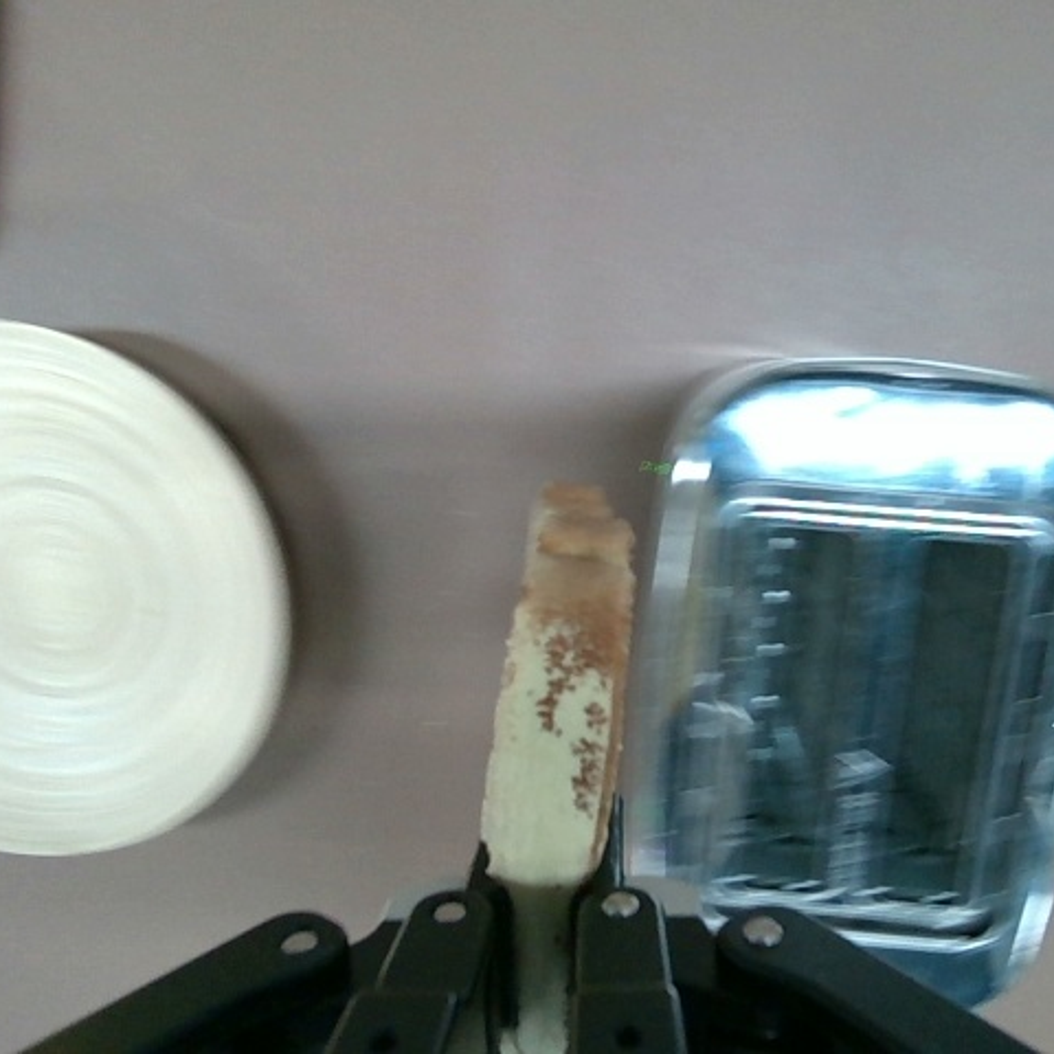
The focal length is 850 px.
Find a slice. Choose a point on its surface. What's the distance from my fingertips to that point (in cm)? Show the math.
Where the fingertips would meet: at (555, 839), depth ≈ 16.4 cm
Slice: at (550, 785), depth ≈ 12.2 cm
Ahead = object depth − fingertip depth = 12.2 − 16.4 = -4.2 cm
Right of the fingertips ≈ 0.2 cm
Down from the fingertips ≈ -2.3 cm
Straight-line distance = √(ahead² + right² + down²) = √((-4.2)² + 0.2² + (-2.3)²) = 4.8 cm
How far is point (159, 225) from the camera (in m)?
0.46
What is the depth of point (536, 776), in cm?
12.2
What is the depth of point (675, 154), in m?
0.44
